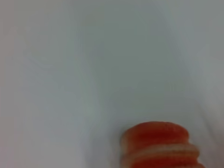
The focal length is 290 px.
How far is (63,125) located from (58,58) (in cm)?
6.1

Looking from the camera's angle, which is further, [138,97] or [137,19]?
[137,19]

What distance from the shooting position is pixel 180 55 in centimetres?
29.5

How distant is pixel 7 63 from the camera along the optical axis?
22.6 centimetres

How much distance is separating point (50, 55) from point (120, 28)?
0.262 ft

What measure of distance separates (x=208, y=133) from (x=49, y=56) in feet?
0.509

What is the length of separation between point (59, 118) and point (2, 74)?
0.056 metres

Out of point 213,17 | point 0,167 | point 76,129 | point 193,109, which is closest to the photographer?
point 0,167

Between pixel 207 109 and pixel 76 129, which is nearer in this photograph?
pixel 76 129

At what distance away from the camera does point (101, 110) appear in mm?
234

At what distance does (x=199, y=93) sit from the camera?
0.915ft

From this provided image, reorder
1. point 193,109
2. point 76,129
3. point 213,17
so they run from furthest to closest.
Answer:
point 213,17
point 193,109
point 76,129

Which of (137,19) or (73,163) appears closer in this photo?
(73,163)

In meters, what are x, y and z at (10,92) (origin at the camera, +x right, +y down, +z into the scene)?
(-0.077, 0.006, 0.215)

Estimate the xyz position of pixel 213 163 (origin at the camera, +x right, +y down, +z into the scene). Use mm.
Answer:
(84, 66, 245)

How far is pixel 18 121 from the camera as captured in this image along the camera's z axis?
0.678ft

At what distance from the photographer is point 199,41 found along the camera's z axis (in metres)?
0.316

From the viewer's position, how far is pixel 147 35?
0.293 meters

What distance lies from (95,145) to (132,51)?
0.339 feet

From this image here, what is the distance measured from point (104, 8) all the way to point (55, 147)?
0.154 meters

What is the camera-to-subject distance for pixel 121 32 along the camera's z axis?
28.4 centimetres

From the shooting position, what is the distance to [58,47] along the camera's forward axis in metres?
0.250

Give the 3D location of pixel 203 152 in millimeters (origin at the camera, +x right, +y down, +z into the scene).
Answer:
(77, 57, 247)
